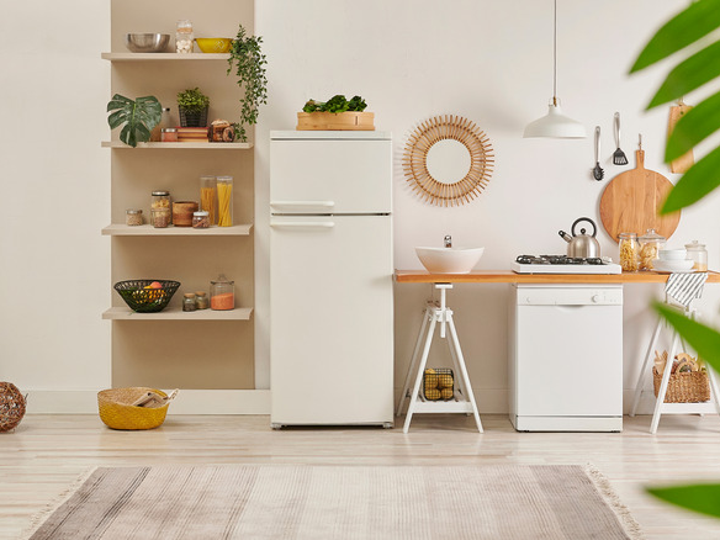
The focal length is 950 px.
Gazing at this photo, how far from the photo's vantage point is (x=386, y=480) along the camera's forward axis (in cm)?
396

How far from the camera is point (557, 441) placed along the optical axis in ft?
15.1

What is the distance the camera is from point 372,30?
16.8 ft

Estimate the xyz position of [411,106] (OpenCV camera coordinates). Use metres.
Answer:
(0.27, -0.88, 5.13)

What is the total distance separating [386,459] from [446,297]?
1223 millimetres

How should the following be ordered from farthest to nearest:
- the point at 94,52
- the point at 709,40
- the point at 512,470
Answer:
the point at 94,52 → the point at 512,470 → the point at 709,40

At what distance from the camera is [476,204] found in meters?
5.17

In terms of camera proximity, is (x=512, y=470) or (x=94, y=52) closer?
(x=512, y=470)

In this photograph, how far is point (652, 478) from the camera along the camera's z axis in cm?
376

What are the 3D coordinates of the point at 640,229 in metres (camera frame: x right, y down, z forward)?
(1.52, -0.22, 5.19)

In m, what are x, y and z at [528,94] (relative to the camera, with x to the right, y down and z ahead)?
(0.90, -0.94, 5.13)

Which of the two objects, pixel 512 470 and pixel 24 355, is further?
pixel 24 355

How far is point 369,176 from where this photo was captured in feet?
15.3

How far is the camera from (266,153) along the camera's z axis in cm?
516

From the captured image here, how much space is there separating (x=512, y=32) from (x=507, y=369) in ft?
5.97

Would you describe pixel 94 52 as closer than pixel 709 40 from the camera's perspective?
No

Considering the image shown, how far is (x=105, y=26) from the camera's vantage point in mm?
5154

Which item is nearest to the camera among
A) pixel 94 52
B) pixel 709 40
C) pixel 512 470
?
pixel 709 40

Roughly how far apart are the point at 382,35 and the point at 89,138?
5.55 ft

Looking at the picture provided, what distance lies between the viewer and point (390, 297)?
474 cm

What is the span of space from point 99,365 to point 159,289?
67 centimetres

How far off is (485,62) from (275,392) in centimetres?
208

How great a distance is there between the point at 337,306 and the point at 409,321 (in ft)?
1.99
